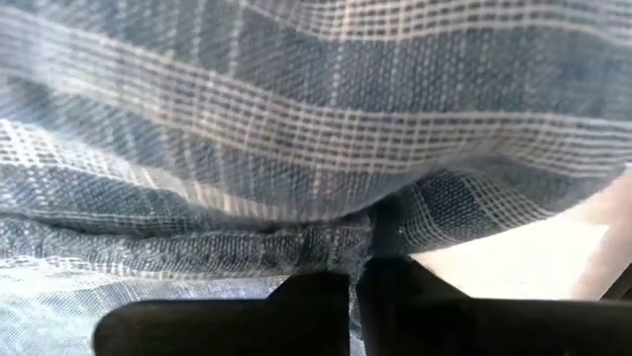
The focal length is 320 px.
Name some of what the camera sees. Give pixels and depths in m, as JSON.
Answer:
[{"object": "striped cloth", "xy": [360, 232], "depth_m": 0.084}]

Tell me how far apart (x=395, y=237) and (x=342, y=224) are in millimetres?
15

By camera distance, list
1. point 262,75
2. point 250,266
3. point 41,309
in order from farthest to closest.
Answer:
1. point 41,309
2. point 250,266
3. point 262,75

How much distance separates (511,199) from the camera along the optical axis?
0.074 metres

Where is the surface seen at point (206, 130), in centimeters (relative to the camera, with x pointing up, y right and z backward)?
(1.0, -2.1, -6.2)

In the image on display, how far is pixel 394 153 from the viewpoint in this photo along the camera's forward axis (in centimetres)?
6.4

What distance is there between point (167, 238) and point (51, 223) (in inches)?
1.14

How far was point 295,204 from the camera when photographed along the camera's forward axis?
2.81 inches

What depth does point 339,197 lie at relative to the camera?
0.228 ft

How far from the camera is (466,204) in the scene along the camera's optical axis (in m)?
0.077

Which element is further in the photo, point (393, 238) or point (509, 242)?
point (509, 242)

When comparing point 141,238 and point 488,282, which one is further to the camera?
point 488,282

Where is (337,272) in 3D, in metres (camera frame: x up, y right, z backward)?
(-0.020, 0.004, -0.068)

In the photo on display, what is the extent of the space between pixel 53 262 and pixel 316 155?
0.249 ft

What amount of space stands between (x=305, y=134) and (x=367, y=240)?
1.44 inches

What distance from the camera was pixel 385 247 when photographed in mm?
84

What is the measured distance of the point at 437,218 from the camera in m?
0.080

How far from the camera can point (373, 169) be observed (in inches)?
2.59
